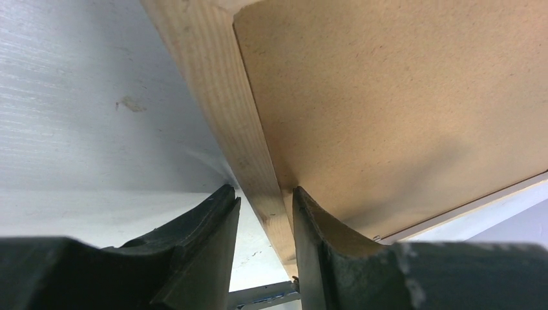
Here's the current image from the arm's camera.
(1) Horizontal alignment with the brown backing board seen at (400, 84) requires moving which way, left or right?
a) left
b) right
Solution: b) right
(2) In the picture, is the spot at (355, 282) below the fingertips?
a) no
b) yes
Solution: b) yes
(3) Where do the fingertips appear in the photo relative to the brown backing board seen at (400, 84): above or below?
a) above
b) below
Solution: b) below
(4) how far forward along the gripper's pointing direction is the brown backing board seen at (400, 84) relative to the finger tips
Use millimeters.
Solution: 25 mm.
